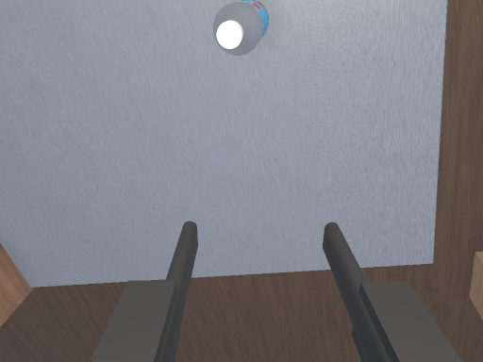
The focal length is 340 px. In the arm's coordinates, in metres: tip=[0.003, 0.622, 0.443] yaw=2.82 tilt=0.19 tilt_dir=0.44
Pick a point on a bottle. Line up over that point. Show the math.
Bottle: at (246, 23)
Where the gripper would land: (286, 61)
Error right in the image ≈ -0.049 m
Error up in the image ≈ 0.073 m
Image right, in the arm's axes = (cos(yaw), sin(yaw)) = (cos(2.82), sin(2.82)) = (-0.949, 0.316)
Image up, in the arm's axes = (-sin(yaw), cos(yaw)) = (-0.316, -0.949)
Move = error right × image right + error up × image up = -0.049 × (-0.949, 0.316) + 0.073 × (-0.316, -0.949) = (0.023, -0.085) m
New position = tip + move = (0.003, 0.622) + (0.023, -0.085) = (0.026, 0.537) m
Length of the move = √(0.023² + (-0.085)²) = 0.088 m
Lined up to begin with (within 0.02 m)? 0.088 ≥ 0.02, so no
